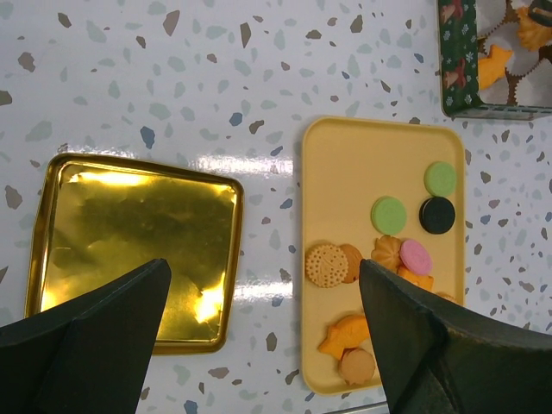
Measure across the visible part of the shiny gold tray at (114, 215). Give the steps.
Physical span ~ 18.3 cm
Edges: (32, 238), (235, 271)
Apparent span = sqrt((235 - 32)**2 + (271 - 238)**2) = 206 px
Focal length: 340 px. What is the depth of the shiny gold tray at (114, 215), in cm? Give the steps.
Distance = focal length * physical span / apparent span = 340 * 18.3 / 206 = 30.2 cm
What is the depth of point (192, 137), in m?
0.335
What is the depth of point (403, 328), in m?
0.098
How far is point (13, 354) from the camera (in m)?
0.060
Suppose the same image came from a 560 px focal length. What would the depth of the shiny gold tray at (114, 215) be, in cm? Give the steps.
Distance = focal length * physical span / apparent span = 560 * 18.3 / 206 = 49.7 cm
